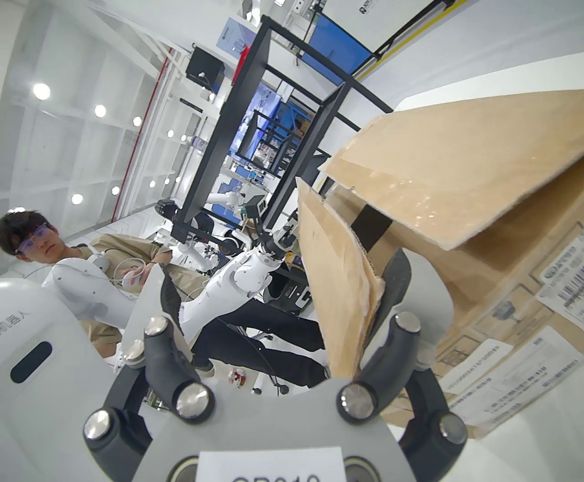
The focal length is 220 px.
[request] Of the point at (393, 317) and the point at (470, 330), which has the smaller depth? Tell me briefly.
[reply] Looks like the point at (393, 317).
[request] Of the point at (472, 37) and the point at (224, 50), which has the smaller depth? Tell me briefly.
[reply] Looks like the point at (472, 37).
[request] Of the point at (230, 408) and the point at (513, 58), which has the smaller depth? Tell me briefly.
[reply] Looks like the point at (230, 408).
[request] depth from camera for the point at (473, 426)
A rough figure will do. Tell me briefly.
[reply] The depth is 0.18m.
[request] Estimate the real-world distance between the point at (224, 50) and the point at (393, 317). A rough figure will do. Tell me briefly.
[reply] My estimate is 4.33m.
